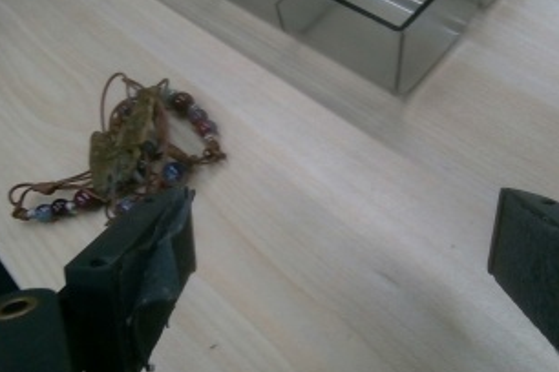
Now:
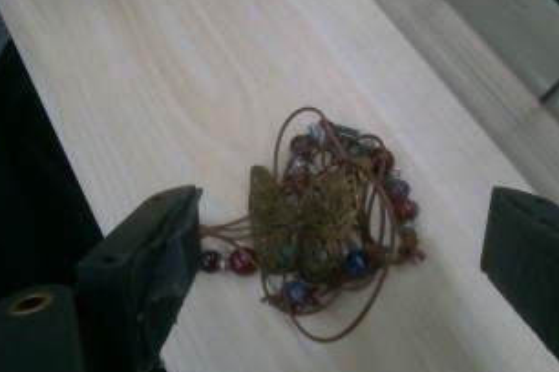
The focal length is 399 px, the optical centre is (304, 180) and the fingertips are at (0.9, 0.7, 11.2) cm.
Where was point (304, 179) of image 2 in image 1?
[120, 122]
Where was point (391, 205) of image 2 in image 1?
[195, 127]
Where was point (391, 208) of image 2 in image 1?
[195, 129]
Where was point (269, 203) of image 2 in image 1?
[99, 149]
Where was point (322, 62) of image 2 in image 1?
[139, 56]
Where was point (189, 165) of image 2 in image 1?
[43, 151]
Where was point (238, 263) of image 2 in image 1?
[81, 200]
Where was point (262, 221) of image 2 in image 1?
[96, 164]
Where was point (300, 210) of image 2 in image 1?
[118, 143]
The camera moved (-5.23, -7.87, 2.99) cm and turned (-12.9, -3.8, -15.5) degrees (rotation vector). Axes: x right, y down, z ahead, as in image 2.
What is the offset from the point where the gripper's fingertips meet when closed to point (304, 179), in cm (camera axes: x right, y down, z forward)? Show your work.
In image 1: (120, 122)
Lens distortion: small
With the camera's turn undone = (120, 122) rotated by (12.9, 3.8, 15.5) degrees = (174, -18)
Disparity in y = -18 - 179 = -197 px
Pixels from centre = -18 - 180 = -198 px
Depth = (focal length * move down - pixels from centre * move ahead) / disparity = (399 * (-7.87) - (-198) * 2.99) / (-197) = (-3140.13 - (-592.02)) / (-197) = -2548.11 / (-197) = 12.9 cm
Right of the camera = (x - centre x) * depth / focal length = (304 - 304) * 12.9 / 399 = 0.0 cm
Down from the camera = (y - centre y) * depth / focal length = (179 - 180) * 12.9 / 399 = 0.0 cm
From the fingertips = (right, down, depth) - fingertips = (0.0, 0.0, 12.9) - (0.9, 0.7, 11.2) = (-0.9, -0.7, 1.7) cm
Between the fingers? no
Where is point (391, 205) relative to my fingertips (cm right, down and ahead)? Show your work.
In image 1: (195, 127)
Lens distortion: small
With the camera's turn undone = (195, 127) rotated by (12.9, 3.8, 15.5) degrees = (248, 8)
Disparity in y = 8 - 205 = -197 px
Pixels from centre = 8 - 180 = -172 px
Depth = (focal length * move down - pixels from centre * move ahead) / disparity = (399 * (-7.87) - (-172) * 2.99) / (-197) = (-3140.13 - (-514.28)) / (-197) = -2625.85 / (-197) = 13.3 cm
Right of the camera = (x - centre x) * depth / focal length = (391 - 304) * 13.3 / 399 = 2.9 cm
Down from the camera = (y - centre y) * depth / focal length = (205 - 180) * 13.3 / 399 = 0.8 cm
From the fingertips = (right, down, depth) - fingertips = (2.9, 0.8, 13.3) - (0.9, 0.7, 11.2) = (2.0, 0.1, 2.1) cm
Between the fingers? no
